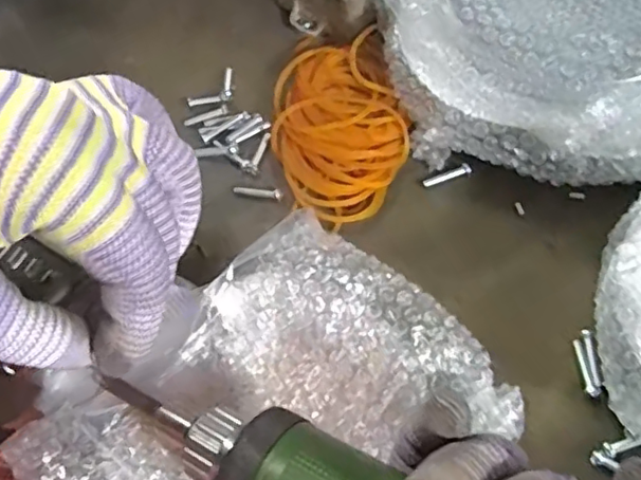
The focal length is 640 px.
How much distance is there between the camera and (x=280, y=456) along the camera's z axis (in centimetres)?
18.5

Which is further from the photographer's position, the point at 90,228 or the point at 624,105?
the point at 624,105

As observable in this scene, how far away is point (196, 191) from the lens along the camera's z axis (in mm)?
236

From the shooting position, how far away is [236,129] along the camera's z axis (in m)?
0.311

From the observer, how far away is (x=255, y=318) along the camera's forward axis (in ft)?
0.799

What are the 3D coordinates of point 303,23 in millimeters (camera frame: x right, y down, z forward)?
(-9, -116, 343)

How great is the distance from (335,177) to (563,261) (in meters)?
0.107

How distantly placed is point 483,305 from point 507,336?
0.016 metres

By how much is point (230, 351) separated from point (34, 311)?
7.2 centimetres

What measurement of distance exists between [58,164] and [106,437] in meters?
0.103

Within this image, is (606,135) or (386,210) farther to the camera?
(386,210)

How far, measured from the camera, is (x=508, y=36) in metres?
0.258

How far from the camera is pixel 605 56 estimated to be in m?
0.250

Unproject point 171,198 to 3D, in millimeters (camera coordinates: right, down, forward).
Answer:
(-54, -15, 230)

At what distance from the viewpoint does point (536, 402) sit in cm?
24.7

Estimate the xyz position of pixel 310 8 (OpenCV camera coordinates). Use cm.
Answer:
(-0.5, -12.1, 33.3)

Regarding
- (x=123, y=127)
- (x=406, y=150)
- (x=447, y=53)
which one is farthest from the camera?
(x=406, y=150)

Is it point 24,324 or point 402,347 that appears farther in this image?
point 402,347

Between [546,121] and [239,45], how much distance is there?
0.167m

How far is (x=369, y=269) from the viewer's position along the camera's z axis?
0.810 ft

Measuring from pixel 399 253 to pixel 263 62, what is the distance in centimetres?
13.0

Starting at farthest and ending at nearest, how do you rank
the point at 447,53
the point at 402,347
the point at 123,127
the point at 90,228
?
the point at 447,53 > the point at 402,347 > the point at 123,127 > the point at 90,228

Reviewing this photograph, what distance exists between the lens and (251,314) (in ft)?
0.799
